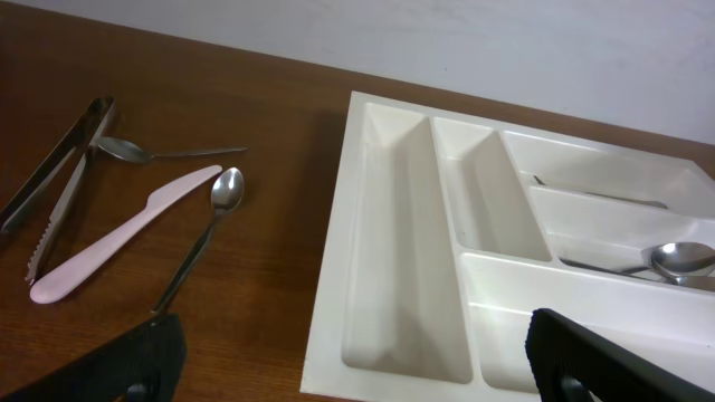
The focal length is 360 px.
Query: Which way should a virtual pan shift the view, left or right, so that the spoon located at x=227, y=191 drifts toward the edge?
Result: right
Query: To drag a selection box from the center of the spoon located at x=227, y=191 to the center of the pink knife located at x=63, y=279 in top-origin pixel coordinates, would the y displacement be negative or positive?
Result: positive
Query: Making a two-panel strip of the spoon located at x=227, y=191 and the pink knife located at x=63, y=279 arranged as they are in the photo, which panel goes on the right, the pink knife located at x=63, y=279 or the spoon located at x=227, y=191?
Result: the spoon
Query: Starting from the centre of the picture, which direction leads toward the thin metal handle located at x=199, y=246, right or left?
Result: left
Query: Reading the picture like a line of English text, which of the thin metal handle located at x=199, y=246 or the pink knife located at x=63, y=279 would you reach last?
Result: the thin metal handle
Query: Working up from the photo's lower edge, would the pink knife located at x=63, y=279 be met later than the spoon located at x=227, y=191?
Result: no
